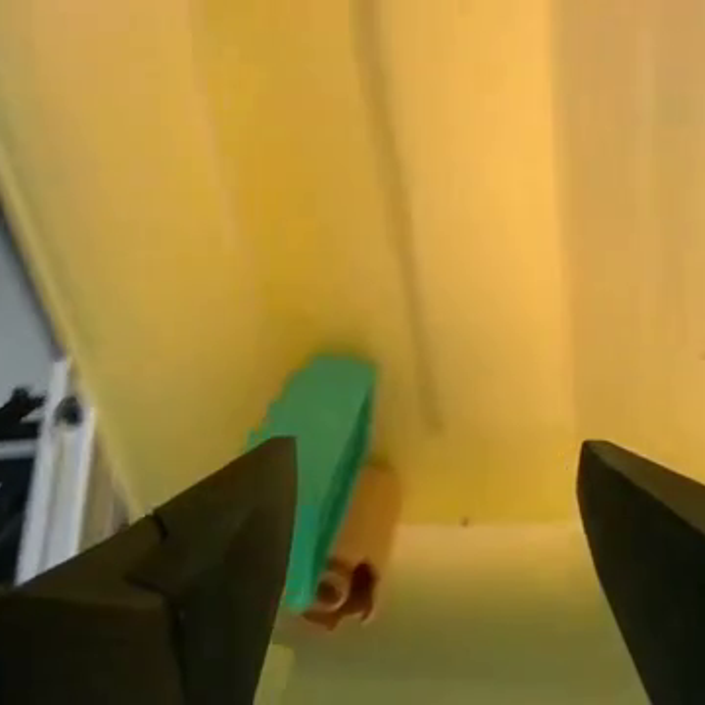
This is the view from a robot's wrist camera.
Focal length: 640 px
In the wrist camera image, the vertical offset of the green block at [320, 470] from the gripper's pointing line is 2.1 centimetres down.
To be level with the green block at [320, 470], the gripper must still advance 3.3 centimetres.
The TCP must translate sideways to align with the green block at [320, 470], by 2.5 centimetres left.
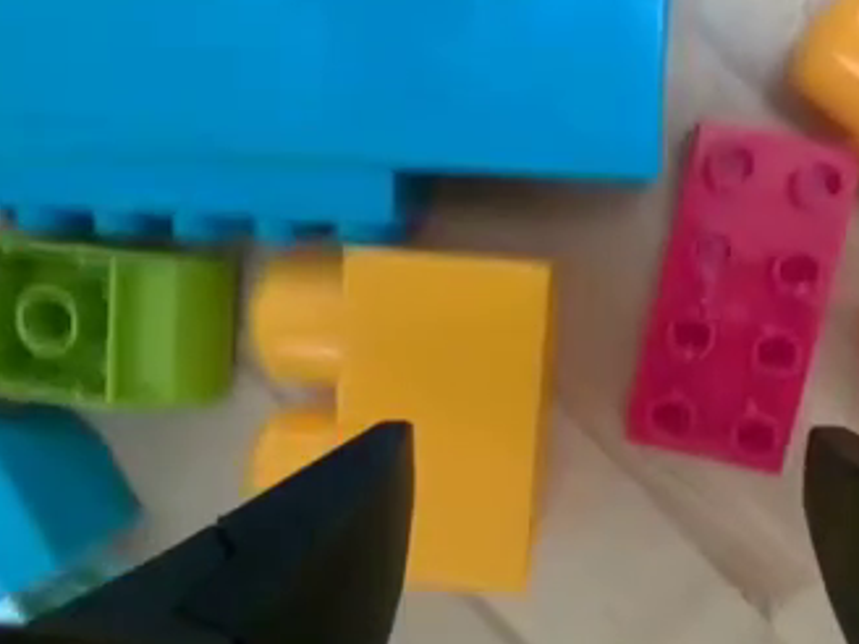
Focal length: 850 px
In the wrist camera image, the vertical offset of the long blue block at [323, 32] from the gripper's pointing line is 4.9 centimetres up.
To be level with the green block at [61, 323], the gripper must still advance 6.9 centimetres.
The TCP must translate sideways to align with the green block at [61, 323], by 10.9 centimetres left.
